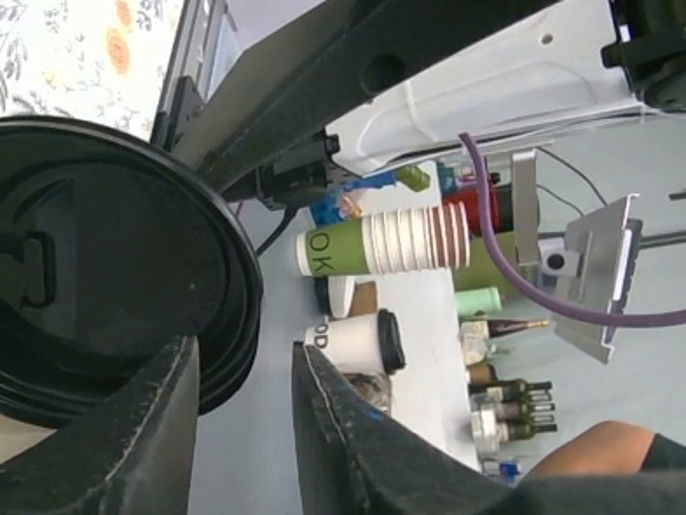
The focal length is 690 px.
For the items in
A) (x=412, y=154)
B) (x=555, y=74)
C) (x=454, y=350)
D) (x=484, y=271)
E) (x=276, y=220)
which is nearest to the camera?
(x=555, y=74)

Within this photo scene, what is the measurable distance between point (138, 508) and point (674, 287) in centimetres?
301.1

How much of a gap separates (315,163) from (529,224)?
56.0 centimetres

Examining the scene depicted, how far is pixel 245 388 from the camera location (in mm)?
655

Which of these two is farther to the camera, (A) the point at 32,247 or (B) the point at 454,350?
(B) the point at 454,350

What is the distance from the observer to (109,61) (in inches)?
18.58

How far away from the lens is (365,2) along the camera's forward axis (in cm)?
14.4

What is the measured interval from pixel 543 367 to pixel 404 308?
0.58 meters

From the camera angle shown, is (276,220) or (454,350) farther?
(454,350)

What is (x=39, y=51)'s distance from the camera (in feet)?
1.26

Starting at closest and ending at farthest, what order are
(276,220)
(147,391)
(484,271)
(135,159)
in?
(147,391) < (135,159) < (276,220) < (484,271)

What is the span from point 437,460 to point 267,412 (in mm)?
651

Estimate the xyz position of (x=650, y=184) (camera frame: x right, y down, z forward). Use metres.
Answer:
(1.193, -0.286, 2.861)

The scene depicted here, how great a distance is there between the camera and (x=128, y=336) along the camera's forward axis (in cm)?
15.8

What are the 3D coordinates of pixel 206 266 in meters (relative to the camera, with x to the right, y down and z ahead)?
(-0.030, 0.002, 0.150)

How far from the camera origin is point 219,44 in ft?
2.44

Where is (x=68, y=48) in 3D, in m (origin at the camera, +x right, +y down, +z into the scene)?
(-0.175, -0.134, 0.420)

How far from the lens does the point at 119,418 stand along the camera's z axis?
9.3cm

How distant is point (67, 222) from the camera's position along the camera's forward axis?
144 millimetres

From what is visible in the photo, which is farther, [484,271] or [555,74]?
[484,271]

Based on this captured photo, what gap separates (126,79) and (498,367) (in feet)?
8.18

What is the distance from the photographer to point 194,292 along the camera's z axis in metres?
0.15

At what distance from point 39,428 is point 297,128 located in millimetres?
99
